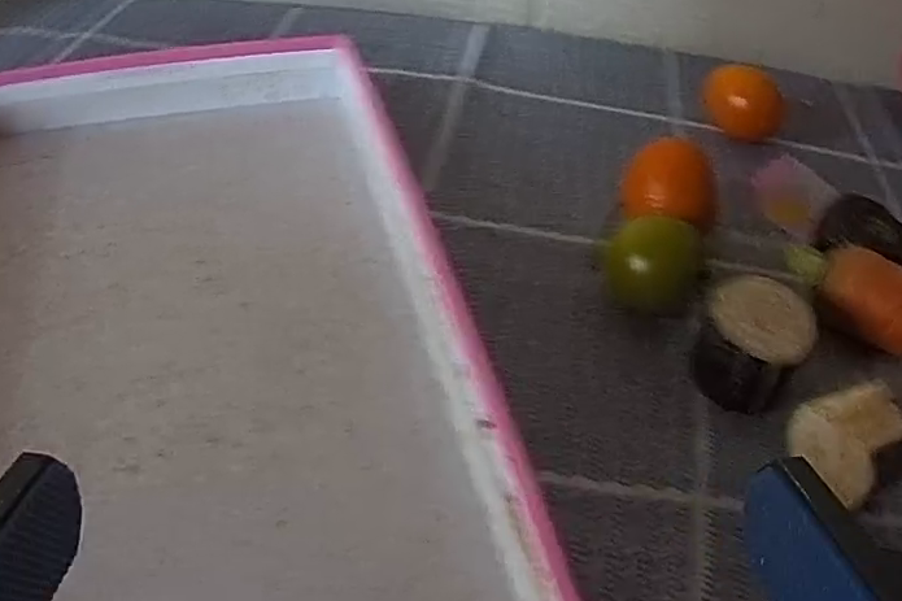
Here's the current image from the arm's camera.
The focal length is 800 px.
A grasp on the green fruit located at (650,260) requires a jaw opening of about 3.1 cm.
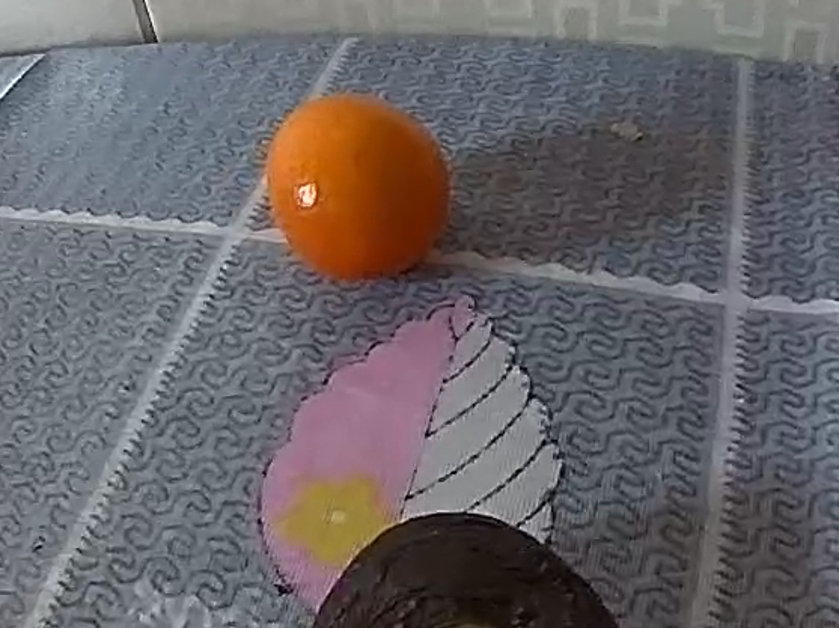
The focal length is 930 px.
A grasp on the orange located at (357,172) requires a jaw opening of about 3.4 cm.
